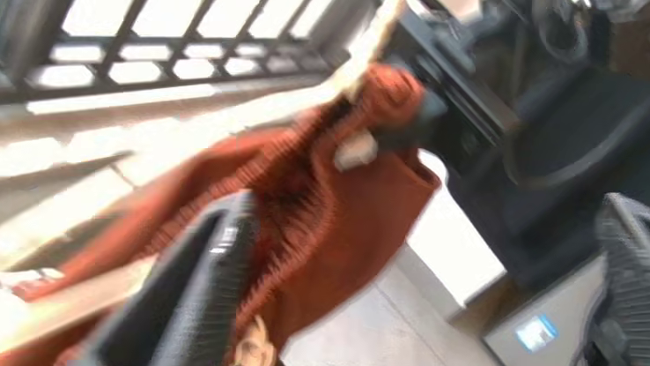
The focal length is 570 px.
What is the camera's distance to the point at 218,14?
1.007 metres

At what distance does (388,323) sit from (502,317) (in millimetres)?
468

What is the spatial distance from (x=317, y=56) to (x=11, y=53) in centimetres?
71.1

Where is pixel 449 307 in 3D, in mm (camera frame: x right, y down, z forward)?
(358, 360, 1609)

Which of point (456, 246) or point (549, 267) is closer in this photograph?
point (549, 267)

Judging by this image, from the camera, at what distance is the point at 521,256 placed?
843 mm

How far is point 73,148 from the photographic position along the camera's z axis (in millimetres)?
829

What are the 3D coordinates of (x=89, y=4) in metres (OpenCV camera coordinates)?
(-0.304, -0.229, 0.796)

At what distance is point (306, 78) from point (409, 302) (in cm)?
65.9

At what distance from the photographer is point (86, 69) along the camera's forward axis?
2.861 feet

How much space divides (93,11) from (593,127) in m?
0.688

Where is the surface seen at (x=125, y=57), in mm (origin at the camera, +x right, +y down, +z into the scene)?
(-302, -188, 922)

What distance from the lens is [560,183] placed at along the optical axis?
78.8 centimetres

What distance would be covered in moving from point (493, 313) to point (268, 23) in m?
1.139

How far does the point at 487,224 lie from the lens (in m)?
0.871

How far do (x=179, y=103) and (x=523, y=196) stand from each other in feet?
1.977

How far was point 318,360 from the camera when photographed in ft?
3.950

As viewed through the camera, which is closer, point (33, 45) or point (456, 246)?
point (33, 45)

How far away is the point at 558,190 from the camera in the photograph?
79.3cm

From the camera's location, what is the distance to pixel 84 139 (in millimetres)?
850
